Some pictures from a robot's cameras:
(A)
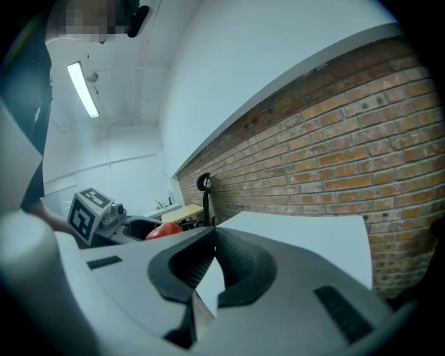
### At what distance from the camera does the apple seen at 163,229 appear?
About 163 mm

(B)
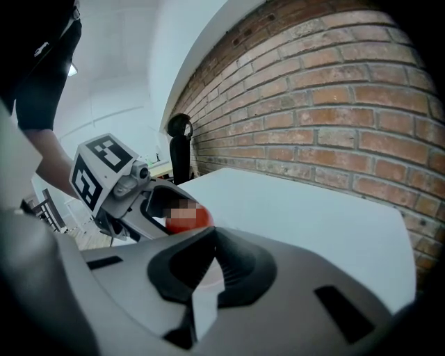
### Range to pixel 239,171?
About 542 mm

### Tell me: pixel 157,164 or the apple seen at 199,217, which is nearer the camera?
The apple seen at 199,217

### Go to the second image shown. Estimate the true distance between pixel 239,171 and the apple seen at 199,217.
About 417 mm

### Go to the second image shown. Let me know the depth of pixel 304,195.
About 254 mm

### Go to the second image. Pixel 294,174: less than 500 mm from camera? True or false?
True

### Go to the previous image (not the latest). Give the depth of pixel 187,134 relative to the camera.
About 1067 mm

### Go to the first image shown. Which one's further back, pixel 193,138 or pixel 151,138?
Pixel 151,138

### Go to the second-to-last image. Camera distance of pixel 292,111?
About 413 mm

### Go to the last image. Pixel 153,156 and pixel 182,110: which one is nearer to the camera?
Pixel 182,110

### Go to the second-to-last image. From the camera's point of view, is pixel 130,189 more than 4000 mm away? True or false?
False

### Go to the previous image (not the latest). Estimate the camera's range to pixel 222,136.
About 850 mm

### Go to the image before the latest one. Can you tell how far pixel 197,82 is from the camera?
About 714 mm

